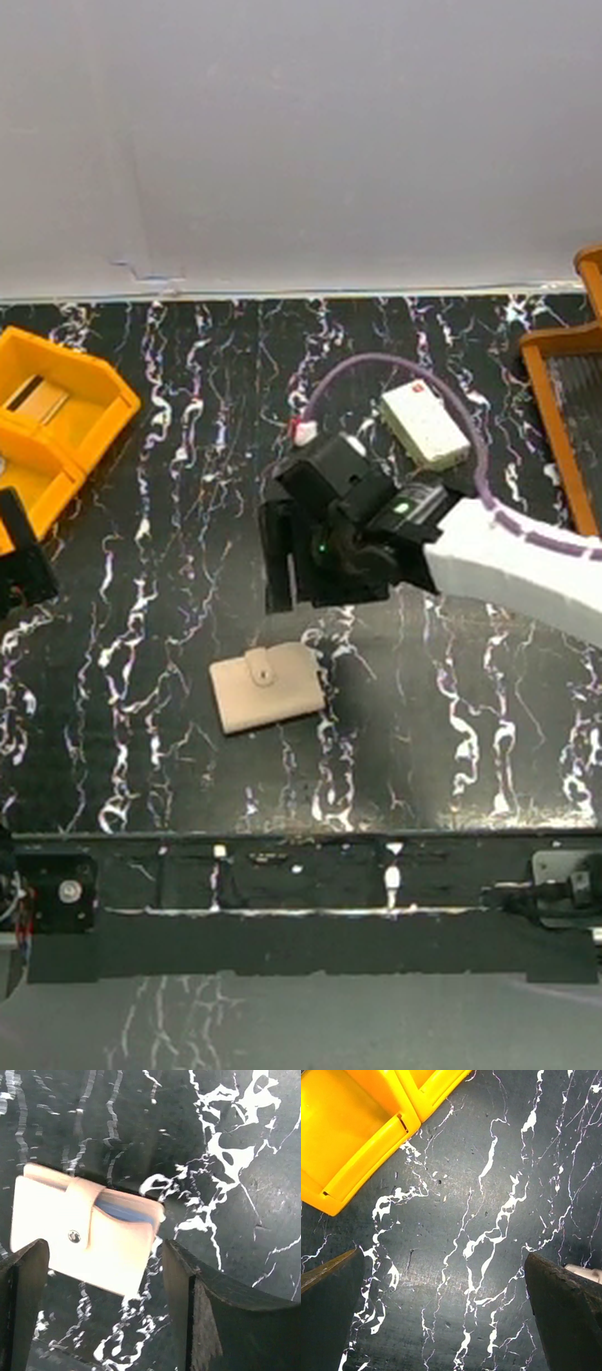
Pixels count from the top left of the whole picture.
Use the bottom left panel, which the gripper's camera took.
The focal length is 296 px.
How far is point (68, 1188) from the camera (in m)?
0.195
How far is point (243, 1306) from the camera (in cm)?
6.1
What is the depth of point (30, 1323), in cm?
12.0
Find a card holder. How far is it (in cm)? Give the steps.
Location: (85, 1238)
Opposite edges: (13, 1205), (149, 1253)
Apparent span = √((149 - 13)² + (1253 - 1205)²) = 144 px
Real span ≈ 10.7 cm
Depth = focal length × real span / apparent span = 296 × 10.7 / 144 = 22.0 cm
